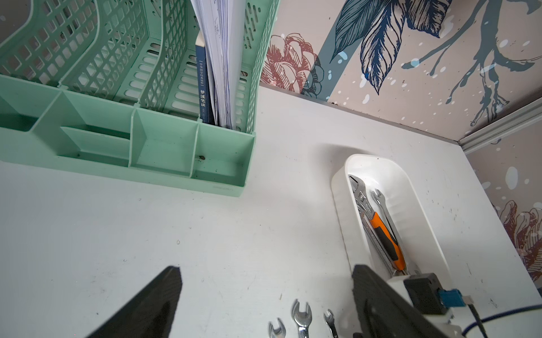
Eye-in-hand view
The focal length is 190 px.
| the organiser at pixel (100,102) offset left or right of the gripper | 215 mm to the left |
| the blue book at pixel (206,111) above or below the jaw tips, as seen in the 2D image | above |
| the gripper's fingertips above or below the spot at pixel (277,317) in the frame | above |
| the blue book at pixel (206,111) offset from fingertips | 86 mm to the left, 30 mm up, 208 mm forward |
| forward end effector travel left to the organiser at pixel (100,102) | 191 mm |
